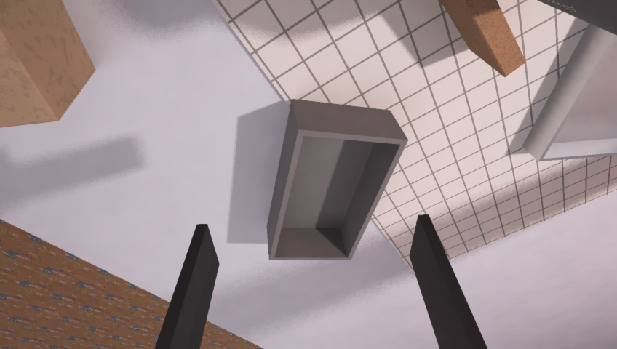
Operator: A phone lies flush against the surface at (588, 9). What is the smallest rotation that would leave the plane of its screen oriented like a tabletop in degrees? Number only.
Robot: 90
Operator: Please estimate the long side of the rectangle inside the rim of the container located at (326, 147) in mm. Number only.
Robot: 127
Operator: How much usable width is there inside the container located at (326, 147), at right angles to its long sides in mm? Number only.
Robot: 66
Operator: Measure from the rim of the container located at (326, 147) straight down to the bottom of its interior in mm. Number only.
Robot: 34
